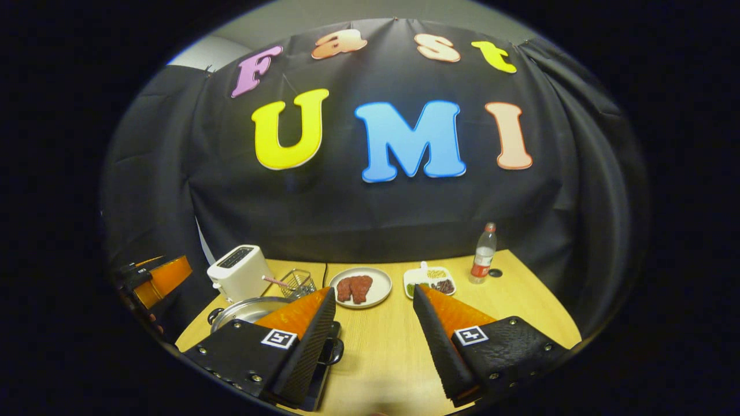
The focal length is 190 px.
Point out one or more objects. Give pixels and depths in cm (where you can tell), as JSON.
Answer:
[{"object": "pot", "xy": [249, 312]}, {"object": "bottle", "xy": [483, 252], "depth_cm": 47.9}, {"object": "dish", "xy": [429, 279], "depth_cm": 57.6}, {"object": "dark flat slab", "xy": [326, 356]}]

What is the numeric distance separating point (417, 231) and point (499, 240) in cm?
36.3

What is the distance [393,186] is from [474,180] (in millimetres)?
280

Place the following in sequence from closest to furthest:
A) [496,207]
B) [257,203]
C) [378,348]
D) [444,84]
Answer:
1. [378,348]
2. [444,84]
3. [496,207]
4. [257,203]

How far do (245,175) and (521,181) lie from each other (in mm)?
1104

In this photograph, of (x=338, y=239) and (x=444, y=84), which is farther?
(x=338, y=239)

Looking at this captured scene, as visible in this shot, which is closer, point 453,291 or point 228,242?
point 453,291

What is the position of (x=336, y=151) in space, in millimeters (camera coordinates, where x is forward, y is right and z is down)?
(575, -117, -231)

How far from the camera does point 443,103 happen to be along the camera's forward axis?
1.536ft

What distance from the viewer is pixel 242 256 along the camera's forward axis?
20.78 inches

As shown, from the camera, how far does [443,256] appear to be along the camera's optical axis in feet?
2.23

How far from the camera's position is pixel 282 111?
0.54 m

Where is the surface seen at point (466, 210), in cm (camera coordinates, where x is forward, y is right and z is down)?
(59.2, 33.3, -1.0)

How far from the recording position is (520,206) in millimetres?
549

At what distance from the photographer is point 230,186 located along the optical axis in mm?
650

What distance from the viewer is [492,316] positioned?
380mm

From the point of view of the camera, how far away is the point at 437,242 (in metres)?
0.66

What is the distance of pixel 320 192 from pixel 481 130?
2.012ft
